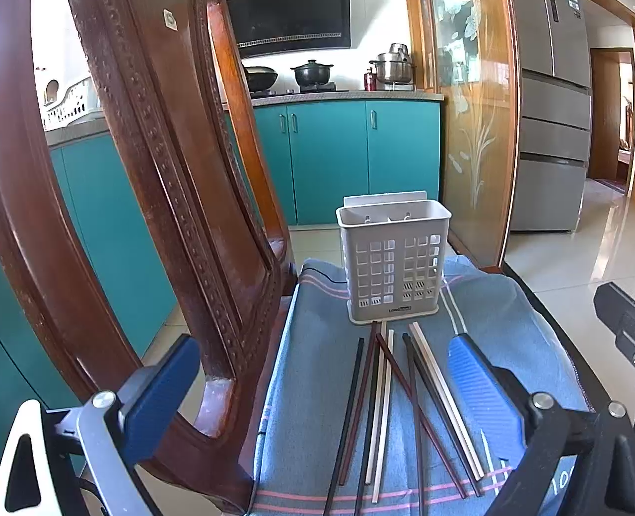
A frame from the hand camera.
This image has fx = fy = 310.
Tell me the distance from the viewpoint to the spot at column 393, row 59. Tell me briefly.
I'd say 163.7 centimetres.
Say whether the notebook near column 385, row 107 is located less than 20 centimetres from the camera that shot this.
I don't see the notebook anywhere in the frame.
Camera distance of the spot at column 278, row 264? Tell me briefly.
It's roughly 45.2 centimetres from the lens.
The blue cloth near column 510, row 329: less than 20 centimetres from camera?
no
